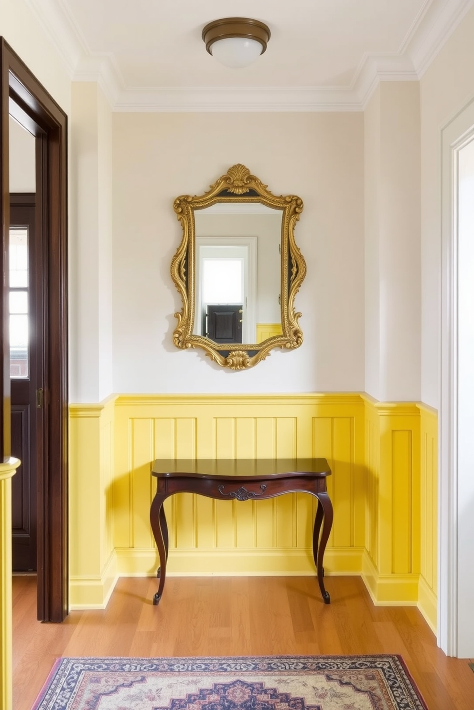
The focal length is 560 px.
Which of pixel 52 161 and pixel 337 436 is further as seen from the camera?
pixel 337 436

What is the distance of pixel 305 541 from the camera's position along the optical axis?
307cm

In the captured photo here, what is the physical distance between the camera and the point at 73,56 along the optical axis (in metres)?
2.58

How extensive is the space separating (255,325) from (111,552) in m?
1.44

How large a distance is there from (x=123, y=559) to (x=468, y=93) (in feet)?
8.99

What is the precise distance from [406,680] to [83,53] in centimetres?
301

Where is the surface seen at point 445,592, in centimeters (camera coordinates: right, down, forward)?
(88, 101, 236)

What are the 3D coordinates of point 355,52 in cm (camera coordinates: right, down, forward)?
(55, -141, 259)

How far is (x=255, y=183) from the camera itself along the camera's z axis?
3008mm

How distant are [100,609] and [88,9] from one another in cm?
267

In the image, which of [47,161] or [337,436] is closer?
[47,161]

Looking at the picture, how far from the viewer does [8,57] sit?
189cm

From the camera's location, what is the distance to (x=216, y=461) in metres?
2.95

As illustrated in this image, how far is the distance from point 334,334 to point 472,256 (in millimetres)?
933

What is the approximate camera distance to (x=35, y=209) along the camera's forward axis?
2.95m

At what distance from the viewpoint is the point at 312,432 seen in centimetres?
307

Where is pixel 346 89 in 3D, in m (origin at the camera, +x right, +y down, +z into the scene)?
(0.58, -1.41, 2.96)

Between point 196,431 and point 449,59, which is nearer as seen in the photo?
point 449,59

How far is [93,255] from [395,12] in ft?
5.53

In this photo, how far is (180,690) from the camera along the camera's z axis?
2.09 meters

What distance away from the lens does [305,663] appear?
2244 mm
